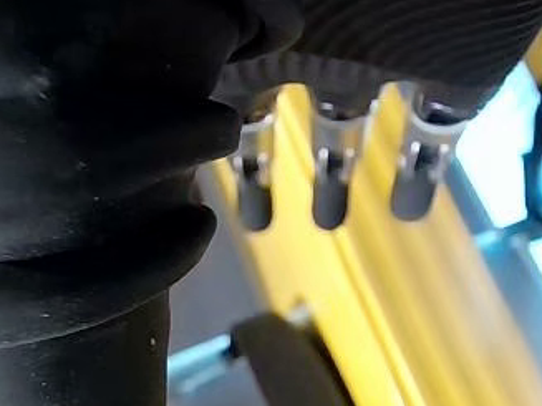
Depth of the point at (159, 332) from the viewer? 0.076 m
Is the point at (451, 377) at a shallower depth than the point at (385, 20)? No
What's the distance from my viewpoint to the point at (130, 319)? 0.069 m
Find which of the point at (355, 14) and the point at (416, 279) lies farther from the camera. The point at (416, 279)
distance from camera to the point at (345, 262)? 0.248 m
Roughly how far is the point at (159, 332) from the point at (345, 262) in the actual scene? 0.181 m
